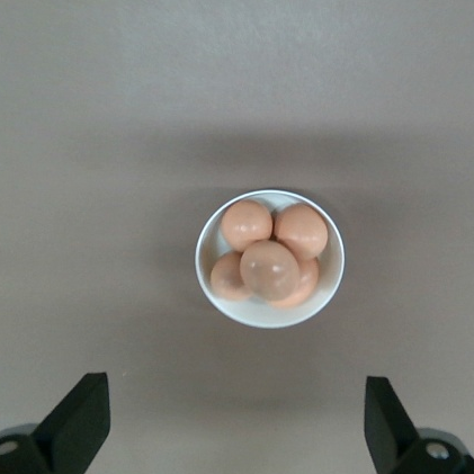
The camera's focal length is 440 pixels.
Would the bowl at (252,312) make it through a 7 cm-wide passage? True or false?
False.
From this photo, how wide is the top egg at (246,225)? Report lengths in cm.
Approx. 4.1 cm.
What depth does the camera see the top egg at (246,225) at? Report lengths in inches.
Approx. 13.3 in.
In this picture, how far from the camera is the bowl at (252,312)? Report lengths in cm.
Approx. 37.6 cm.
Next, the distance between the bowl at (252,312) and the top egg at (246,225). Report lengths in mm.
Approx. 84 mm.
